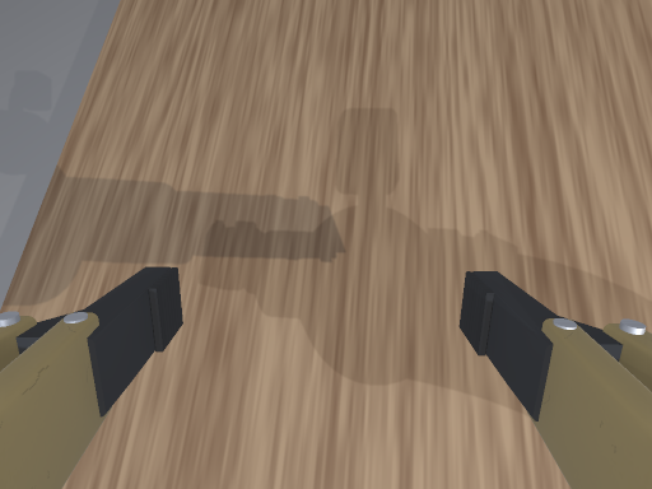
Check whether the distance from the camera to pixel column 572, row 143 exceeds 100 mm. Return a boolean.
true
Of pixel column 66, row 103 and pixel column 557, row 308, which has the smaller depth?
pixel column 557, row 308
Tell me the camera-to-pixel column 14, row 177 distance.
1188 mm
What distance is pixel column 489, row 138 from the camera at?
233 mm
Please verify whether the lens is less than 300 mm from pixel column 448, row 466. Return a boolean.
true
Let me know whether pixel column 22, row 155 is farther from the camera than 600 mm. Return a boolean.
true
